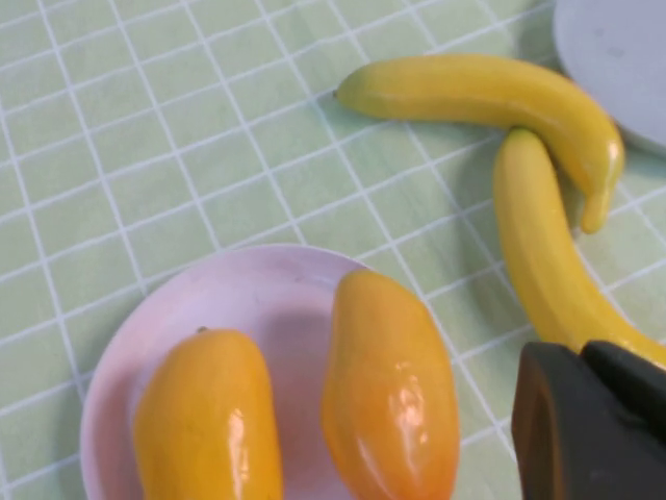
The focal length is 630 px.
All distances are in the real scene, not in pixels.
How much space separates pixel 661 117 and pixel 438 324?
0.210 metres

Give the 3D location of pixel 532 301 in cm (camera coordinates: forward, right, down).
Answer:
(33.3, 10.7, 2.3)

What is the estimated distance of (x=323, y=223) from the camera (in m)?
0.388

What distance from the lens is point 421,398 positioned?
0.264 m

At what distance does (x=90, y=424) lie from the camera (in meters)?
0.315

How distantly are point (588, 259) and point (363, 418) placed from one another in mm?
187

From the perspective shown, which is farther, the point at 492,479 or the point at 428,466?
the point at 492,479

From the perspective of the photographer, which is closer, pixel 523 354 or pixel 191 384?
pixel 523 354

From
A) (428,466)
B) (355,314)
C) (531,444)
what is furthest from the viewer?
(355,314)

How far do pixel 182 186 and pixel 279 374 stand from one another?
0.143 metres

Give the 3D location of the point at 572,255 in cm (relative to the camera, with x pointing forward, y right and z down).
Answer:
(33.6, 13.0, -0.1)

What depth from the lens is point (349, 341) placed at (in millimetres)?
288

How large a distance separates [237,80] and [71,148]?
12.1 cm

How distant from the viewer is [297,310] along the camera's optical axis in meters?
0.359

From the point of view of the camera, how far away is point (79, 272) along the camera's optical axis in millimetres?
378

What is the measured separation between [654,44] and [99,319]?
1.346 feet

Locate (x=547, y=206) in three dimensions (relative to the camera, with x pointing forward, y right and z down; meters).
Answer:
(0.349, 0.121, -0.029)

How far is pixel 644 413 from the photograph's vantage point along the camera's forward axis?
8.6 centimetres

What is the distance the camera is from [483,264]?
0.371 meters

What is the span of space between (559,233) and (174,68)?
28.7 centimetres

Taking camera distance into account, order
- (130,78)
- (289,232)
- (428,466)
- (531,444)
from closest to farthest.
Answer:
(531,444)
(428,466)
(289,232)
(130,78)

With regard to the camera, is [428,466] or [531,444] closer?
[531,444]

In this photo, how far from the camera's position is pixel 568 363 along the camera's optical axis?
101mm
